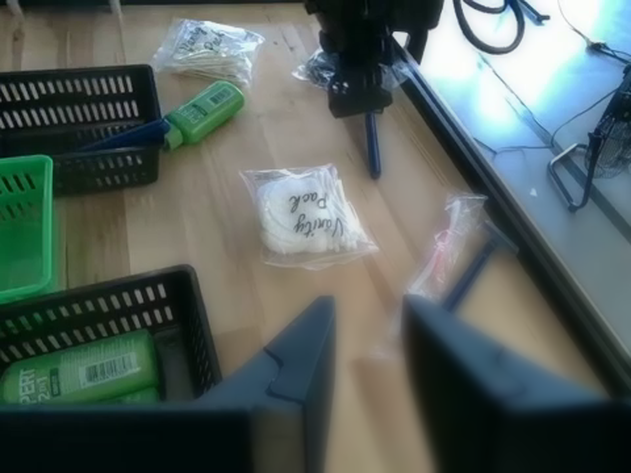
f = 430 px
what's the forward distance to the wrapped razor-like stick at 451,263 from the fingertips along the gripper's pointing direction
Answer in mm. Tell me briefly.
About 238 mm along the axis.
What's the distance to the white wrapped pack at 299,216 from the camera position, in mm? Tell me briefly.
That's 341 mm.
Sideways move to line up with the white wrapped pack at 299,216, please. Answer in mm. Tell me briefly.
Something like 40 mm to the left.
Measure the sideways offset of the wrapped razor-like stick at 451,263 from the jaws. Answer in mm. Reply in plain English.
For the wrapped razor-like stick at 451,263: 89 mm to the right.
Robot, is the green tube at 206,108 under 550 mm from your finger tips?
yes
